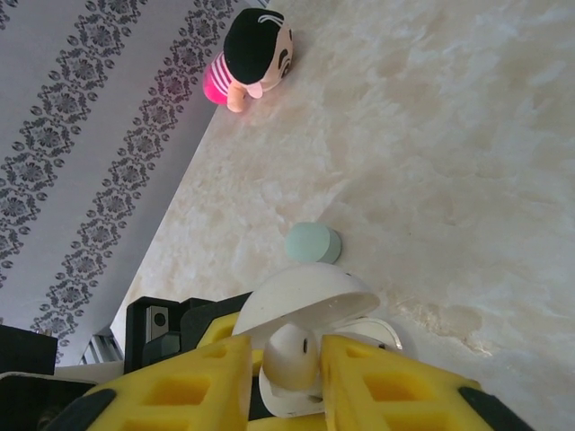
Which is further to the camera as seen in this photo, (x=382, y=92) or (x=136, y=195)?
(x=136, y=195)

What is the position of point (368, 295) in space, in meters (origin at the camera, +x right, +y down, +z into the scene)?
(0.021, 0.020, 0.094)

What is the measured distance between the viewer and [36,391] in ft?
0.292

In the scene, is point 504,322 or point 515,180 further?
point 515,180

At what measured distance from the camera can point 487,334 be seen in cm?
23.9

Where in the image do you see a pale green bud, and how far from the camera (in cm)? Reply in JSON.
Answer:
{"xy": [313, 242], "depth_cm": 34.1}

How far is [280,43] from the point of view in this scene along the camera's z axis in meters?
0.478

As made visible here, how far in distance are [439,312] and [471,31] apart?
0.264 metres

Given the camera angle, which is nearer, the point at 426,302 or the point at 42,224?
the point at 426,302

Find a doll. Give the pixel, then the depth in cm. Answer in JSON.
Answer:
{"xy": [256, 54], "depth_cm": 47.1}

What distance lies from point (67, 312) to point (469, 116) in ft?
2.244

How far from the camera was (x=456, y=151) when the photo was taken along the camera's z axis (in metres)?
0.301

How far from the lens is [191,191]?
0.597 m

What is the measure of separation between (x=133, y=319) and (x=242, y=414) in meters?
0.093

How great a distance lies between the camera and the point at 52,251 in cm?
58.6

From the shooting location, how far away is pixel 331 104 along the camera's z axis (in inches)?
17.04

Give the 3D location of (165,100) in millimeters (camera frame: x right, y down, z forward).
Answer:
(-221, -216, 638)

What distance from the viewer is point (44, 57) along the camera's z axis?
1.694ft

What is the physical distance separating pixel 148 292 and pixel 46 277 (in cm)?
18.1
